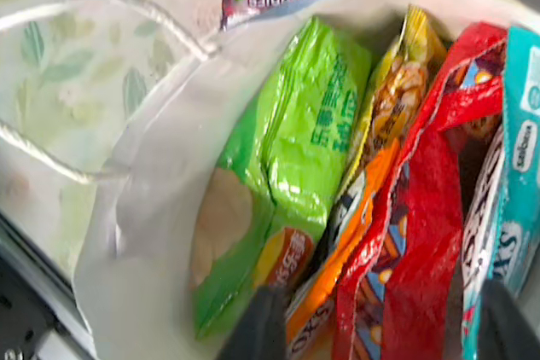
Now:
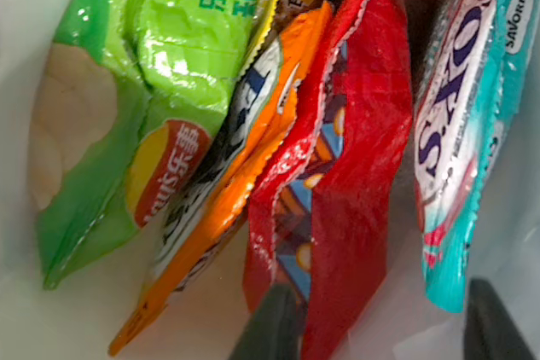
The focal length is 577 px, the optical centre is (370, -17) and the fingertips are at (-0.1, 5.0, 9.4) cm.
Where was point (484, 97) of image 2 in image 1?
[499, 203]
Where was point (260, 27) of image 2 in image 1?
[352, 163]
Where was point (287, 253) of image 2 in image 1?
[364, 329]
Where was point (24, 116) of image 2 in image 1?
[192, 217]
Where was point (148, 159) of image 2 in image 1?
[270, 255]
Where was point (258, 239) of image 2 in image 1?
[343, 316]
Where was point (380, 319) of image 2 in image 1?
out of view
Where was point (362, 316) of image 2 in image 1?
out of view
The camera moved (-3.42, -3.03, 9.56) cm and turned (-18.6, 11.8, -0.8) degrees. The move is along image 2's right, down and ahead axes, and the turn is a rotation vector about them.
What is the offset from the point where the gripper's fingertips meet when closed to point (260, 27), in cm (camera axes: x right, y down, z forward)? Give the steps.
Same point in image 1: (352, 163)
Lens distortion: small, but non-square pixels can throw off triangulation
Estimated depth ≈ 23.4 cm
Right of the camera = (x - centre x) · depth / focal length = (260 - 370) · 23.4 / 577 = -4.5 cm
Down from the camera = (y - centre y) · depth / focal length = (27 - (-17)) · 23.4 / 577 = 1.8 cm
Offset = (right, down, depth) - fingertips = (-4.5, 1.8, 23.4) - (-0.1, 5.0, 9.4) = (-4.4, -3.2, 14.0) cm
Between the fingers? no
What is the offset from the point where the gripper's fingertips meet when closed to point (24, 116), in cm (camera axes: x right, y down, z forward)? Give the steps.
Same point in image 1: (192, 217)
Lens distortion: small, but non-square pixels can throw off triangulation
Estimated depth ≈ 21.2 cm
Right of the camera ≈ -12.8 cm
Down from the camera ≈ 4.6 cm
Offset = (right, down, depth) - fingertips = (-12.8, 4.6, 21.2) - (-0.1, 5.0, 9.4) = (-12.7, -0.4, 11.8) cm
Between the fingers? no
